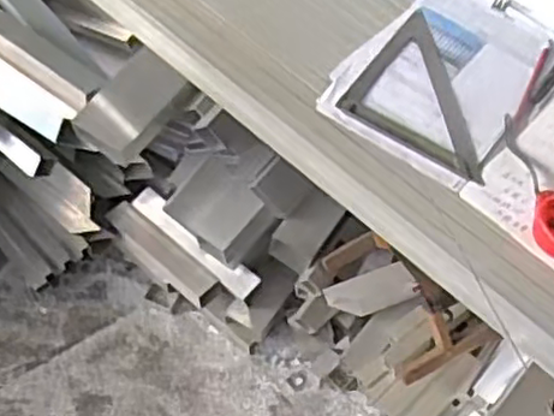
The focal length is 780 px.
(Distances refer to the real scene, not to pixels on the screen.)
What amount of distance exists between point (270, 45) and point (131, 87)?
1.525 ft

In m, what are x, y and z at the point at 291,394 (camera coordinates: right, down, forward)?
(0.030, 0.347, 1.434)

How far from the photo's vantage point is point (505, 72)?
103.2cm

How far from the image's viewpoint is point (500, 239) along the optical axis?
0.89 metres

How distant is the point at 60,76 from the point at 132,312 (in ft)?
1.48

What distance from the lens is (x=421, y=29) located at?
106.6 centimetres

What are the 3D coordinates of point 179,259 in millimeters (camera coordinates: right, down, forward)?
(-173, 98, 1485)

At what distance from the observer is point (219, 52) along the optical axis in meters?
1.07

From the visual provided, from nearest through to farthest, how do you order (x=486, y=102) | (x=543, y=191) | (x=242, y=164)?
(x=543, y=191) < (x=486, y=102) < (x=242, y=164)

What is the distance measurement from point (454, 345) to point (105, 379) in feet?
2.15

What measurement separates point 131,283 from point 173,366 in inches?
7.71

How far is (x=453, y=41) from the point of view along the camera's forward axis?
1.06m

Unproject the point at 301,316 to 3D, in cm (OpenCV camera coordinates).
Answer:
(4.7, 19.7, 140.2)

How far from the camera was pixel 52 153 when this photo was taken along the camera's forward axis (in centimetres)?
146.5

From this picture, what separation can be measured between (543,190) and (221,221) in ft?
2.26

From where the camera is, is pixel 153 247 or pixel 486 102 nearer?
pixel 486 102

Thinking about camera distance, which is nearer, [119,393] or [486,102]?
[486,102]

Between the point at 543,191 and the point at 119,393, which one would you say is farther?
the point at 119,393

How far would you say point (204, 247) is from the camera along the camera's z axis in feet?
4.66

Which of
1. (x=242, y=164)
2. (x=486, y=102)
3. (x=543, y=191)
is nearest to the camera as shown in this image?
(x=543, y=191)

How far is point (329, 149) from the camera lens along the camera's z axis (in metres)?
1.01

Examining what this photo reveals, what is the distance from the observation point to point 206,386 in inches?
57.40

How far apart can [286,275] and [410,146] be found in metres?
0.57
